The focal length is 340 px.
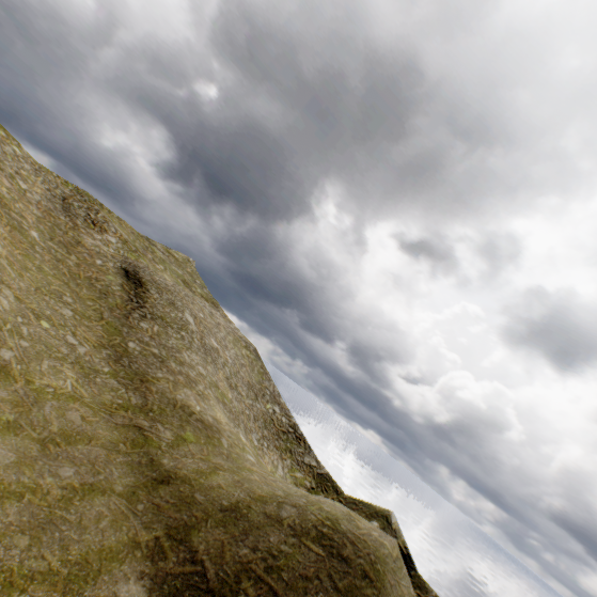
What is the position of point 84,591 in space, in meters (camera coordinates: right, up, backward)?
(-6.96, -9.54, -10.83)

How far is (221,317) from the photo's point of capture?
191ft

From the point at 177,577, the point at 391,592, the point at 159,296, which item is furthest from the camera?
the point at 159,296

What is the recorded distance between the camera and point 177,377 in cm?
2707

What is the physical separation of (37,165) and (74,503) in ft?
141

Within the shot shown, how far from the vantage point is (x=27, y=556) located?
35.0ft

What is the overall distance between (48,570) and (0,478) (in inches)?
144

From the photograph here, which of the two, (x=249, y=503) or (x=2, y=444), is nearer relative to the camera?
(x=2, y=444)

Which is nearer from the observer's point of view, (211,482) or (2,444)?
(2,444)

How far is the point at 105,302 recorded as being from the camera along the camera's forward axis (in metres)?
29.2

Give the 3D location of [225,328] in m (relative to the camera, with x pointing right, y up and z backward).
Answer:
(-10.68, -4.52, -50.06)

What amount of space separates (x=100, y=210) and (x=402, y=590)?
49.5 meters

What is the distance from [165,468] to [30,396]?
7.22 metres

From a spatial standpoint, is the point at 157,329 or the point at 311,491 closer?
the point at 157,329

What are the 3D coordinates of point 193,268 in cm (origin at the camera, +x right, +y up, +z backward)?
(-2185, 600, -7180)

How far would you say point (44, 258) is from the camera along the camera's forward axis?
87.7 feet

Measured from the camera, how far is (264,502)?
1743cm

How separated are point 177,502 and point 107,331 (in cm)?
1532

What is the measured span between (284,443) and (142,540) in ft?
98.7

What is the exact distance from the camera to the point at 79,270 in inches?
1202

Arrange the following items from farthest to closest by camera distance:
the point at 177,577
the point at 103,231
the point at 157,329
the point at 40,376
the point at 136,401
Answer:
the point at 103,231, the point at 157,329, the point at 136,401, the point at 40,376, the point at 177,577

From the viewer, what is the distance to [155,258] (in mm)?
53030

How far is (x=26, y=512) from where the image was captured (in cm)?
1174
